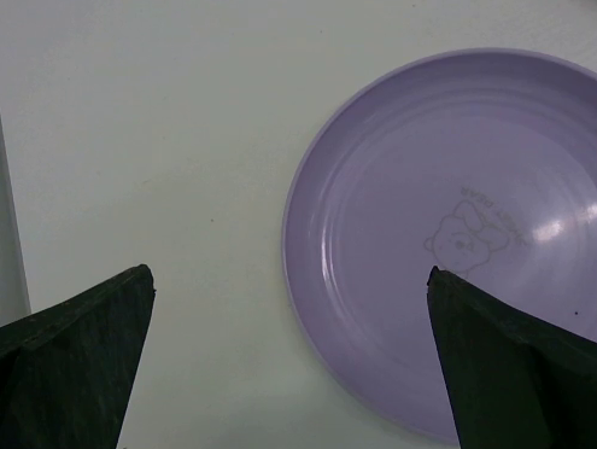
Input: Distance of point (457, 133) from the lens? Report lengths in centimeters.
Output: ~25.8 cm
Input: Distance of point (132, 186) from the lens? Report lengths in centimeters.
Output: ~34.9 cm
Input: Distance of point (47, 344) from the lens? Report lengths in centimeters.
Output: ~9.1 cm
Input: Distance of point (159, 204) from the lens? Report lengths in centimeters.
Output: ~33.6 cm
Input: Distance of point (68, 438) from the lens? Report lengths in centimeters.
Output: ~9.9 cm
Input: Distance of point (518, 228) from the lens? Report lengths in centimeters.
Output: ~24.0 cm
